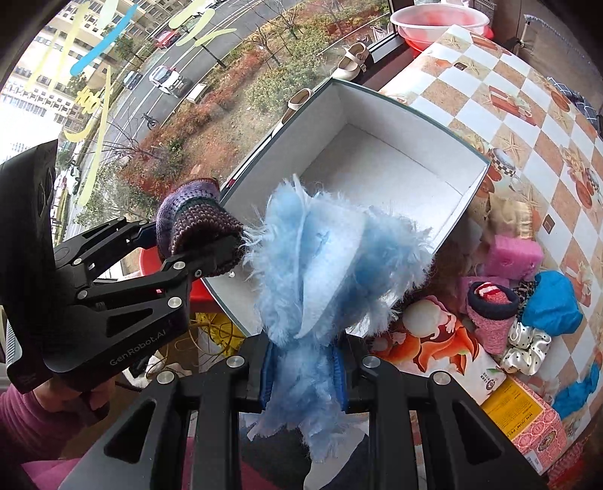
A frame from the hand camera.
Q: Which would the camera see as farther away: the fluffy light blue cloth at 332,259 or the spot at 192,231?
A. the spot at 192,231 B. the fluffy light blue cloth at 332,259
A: A. the spot at 192,231
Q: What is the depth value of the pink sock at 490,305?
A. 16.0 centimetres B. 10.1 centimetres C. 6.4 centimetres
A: A. 16.0 centimetres
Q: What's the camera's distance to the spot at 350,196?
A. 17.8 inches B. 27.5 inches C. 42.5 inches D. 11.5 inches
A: D. 11.5 inches
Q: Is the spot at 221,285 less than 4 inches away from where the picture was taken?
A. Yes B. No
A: B. No
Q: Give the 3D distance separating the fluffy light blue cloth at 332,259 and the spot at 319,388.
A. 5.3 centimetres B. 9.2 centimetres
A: A. 5.3 centimetres
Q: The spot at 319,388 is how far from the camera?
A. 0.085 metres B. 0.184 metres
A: A. 0.085 metres
